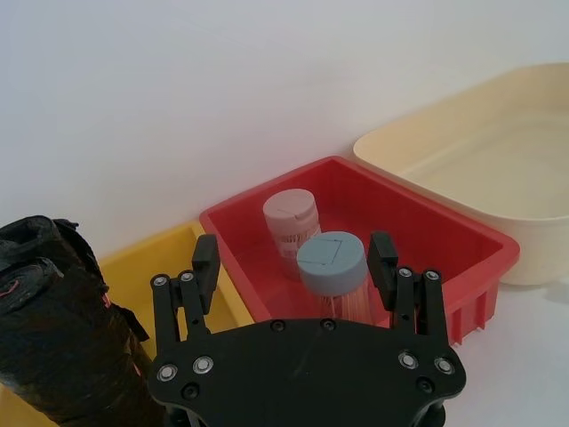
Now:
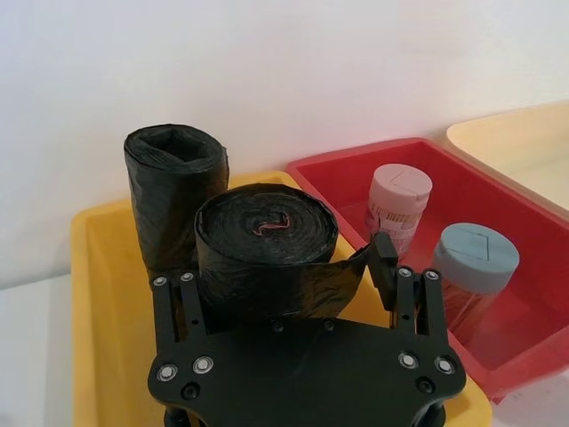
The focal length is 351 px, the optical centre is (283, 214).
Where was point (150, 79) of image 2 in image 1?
[43, 180]
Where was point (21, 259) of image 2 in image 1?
out of view
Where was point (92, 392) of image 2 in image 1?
out of view
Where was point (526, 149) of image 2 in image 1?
[465, 134]
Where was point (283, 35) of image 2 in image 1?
[147, 113]
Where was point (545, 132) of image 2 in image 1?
[479, 113]
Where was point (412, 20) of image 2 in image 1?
[270, 63]
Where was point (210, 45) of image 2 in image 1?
[85, 141]
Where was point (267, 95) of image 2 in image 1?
[153, 163]
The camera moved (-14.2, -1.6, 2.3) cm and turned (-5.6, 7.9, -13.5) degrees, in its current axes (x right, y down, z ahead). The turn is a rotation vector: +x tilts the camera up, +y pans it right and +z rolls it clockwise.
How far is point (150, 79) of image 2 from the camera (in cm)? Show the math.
In image 1: (43, 180)
Lens distortion: small
With the camera's turn undone = (43, 180) rotated by (5.6, -7.9, 13.5) degrees = (-21, 70)
Shift in x = -21 − 150 = -171 px
Pixels from centre = -21 − 283 = -304 px
Depth = (focal length × move right − pixels from centre × move ahead) ÷ shift = (351 × (-14.2) − (-304) × 2.3) ÷ (-171) = (-4984.2 − (-699.2)) ÷ (-171) = -4285 ÷ (-171) = 25.1 cm
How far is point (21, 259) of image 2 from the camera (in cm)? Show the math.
In image 1: out of view, so can't triangulate
Estimated depth ≈ 27.5 cm
